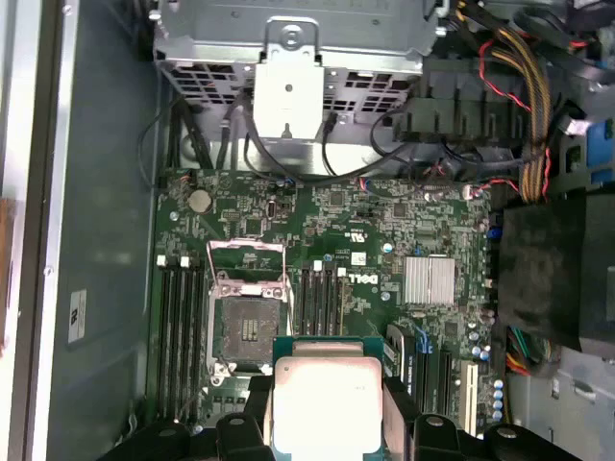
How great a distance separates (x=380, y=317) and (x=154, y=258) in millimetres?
214

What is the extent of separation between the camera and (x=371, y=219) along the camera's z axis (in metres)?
0.35

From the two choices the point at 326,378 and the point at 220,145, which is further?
the point at 220,145

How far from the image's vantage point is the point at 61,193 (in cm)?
21.9

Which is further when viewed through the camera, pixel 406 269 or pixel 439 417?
pixel 406 269

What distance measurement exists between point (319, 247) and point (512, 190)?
17.0cm

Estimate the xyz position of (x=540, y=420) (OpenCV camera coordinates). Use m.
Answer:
(0.197, 0.156, 0.316)

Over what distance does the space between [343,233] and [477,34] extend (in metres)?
0.19

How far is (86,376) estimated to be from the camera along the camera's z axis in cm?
25.5

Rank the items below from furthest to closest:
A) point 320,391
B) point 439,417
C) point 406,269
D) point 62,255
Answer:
point 406,269 > point 62,255 > point 320,391 > point 439,417

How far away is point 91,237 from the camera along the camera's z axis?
0.25 meters

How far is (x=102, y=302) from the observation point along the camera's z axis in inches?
10.65

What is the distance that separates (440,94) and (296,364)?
24.1cm

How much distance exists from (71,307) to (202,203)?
0.475 feet

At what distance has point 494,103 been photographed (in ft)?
0.97

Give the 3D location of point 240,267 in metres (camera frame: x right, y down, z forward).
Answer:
(-0.059, 0.030, 0.349)

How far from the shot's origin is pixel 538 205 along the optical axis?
277 mm

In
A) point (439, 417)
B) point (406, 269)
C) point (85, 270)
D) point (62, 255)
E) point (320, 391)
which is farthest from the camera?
point (406, 269)

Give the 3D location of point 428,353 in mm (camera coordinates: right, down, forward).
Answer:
(110, 108, 342)

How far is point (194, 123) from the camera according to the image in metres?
0.35

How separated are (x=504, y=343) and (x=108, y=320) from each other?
0.33 meters

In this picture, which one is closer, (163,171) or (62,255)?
(62,255)

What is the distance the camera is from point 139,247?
0.33 meters
